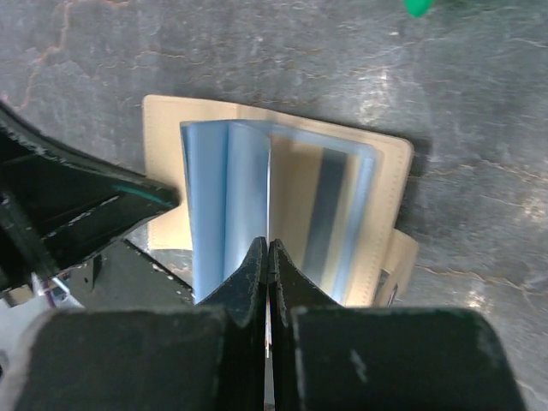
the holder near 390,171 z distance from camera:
15.0 cm
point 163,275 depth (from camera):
27.6 cm
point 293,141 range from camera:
17.0 cm
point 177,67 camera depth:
21.6 cm
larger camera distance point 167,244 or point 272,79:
point 167,244
